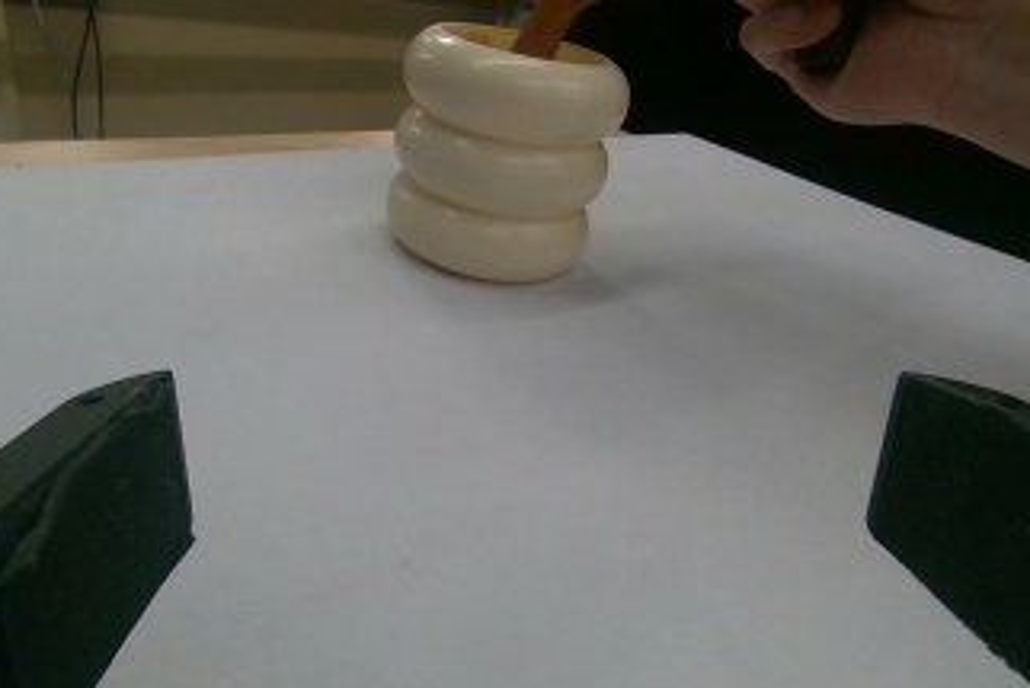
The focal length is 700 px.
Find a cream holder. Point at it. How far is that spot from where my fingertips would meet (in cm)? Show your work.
Where the fingertips would meet: at (516, 396), depth ~ 11.2 cm
Cream holder: at (507, 120), depth ~ 28.8 cm
Forward = object depth - fingertip depth = 28.8 - 11.2 = 17.6 cm
Right of the fingertips ~ 1.2 cm
Down from the fingertips ~ -11.2 cm
Distance = sqrt(forward**2 + right**2 + down**2) = sqrt(17.6**2 + 1.2**2 + (-11.2)**2) = 20.9 cm
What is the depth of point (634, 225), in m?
0.440
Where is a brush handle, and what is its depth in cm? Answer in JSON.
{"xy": [823, 56], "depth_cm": 28.7}
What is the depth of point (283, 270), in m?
0.304
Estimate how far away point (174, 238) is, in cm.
31.4
